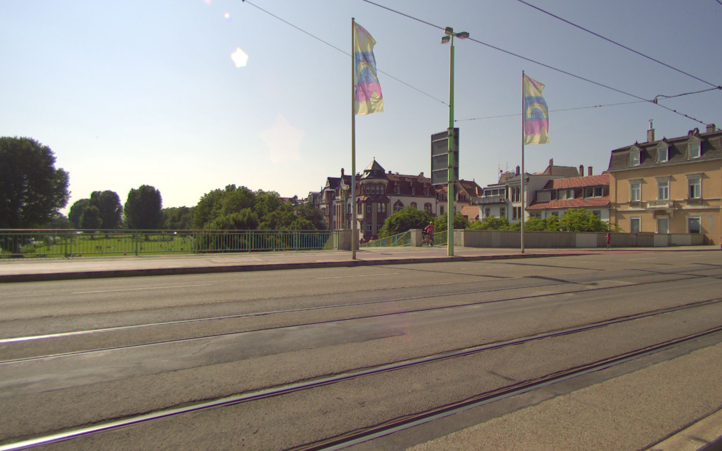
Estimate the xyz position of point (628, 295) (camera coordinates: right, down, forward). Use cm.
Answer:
(557, 139, 853)

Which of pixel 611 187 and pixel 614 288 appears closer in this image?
pixel 614 288

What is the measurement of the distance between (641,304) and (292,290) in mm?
6782

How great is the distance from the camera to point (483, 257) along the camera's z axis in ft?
65.1

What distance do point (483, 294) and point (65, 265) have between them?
484 inches

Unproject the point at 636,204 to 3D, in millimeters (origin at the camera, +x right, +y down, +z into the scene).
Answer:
(30799, -2235, 45798)

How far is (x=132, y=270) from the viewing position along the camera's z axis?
12.3m

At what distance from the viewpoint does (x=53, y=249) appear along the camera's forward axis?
15441mm

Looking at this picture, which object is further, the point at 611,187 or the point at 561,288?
the point at 611,187

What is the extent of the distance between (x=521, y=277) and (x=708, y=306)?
4077 mm

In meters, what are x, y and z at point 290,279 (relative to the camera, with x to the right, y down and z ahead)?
(-1.89, 1.39, 10.75)

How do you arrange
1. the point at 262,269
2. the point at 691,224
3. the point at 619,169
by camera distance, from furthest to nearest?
1. the point at 619,169
2. the point at 691,224
3. the point at 262,269

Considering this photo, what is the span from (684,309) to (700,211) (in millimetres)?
43724

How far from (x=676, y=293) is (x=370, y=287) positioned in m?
6.56

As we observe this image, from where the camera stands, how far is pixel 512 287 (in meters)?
9.30

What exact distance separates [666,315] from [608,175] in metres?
49.3

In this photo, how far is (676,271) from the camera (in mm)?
13037

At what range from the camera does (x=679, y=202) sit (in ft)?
138

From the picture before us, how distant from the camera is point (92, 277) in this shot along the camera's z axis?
11265 mm

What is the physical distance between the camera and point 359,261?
54.5ft

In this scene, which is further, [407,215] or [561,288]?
[407,215]

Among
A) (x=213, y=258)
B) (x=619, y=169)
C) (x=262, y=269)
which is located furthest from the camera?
(x=619, y=169)

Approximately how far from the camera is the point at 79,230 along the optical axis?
15896mm
